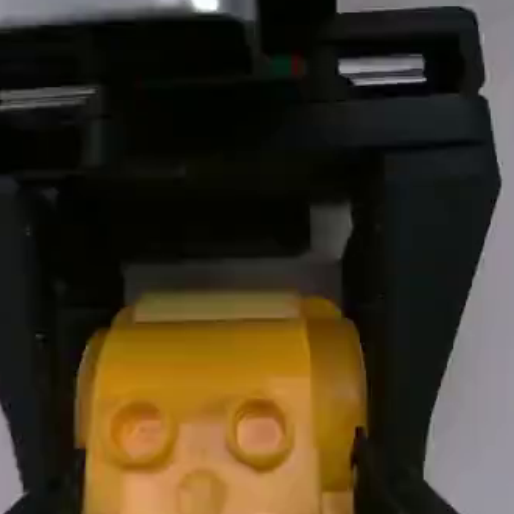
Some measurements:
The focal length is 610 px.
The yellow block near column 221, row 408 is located 0.015 m from the end effector's fingertips.
